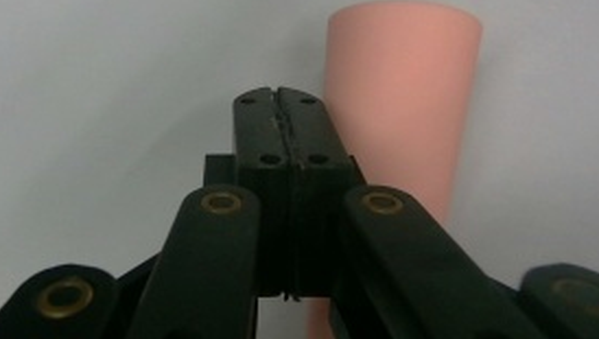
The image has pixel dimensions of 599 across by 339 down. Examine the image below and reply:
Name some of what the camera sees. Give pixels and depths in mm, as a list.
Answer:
- brush [401,84]: 91 mm

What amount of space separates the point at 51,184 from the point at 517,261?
122 mm

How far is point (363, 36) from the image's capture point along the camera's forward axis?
0.297 feet

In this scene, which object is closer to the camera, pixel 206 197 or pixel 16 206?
pixel 206 197

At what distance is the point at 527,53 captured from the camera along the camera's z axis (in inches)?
4.52

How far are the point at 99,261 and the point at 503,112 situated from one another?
11.0 centimetres

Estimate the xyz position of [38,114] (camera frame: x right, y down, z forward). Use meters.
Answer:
(-0.075, -0.016, 0.128)

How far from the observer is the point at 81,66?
12.6 centimetres

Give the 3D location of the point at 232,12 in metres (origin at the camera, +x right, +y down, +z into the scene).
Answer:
(-0.018, -0.041, 0.122)

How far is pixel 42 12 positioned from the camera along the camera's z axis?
0.417 feet

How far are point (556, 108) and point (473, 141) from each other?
0.063 ft

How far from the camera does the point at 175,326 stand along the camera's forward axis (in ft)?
0.17

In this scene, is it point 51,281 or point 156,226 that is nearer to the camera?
point 51,281

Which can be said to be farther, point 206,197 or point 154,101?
point 154,101

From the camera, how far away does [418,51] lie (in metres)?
0.09

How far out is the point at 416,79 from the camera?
9.1 cm

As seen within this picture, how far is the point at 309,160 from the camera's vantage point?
83mm

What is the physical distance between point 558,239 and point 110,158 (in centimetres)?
11.2
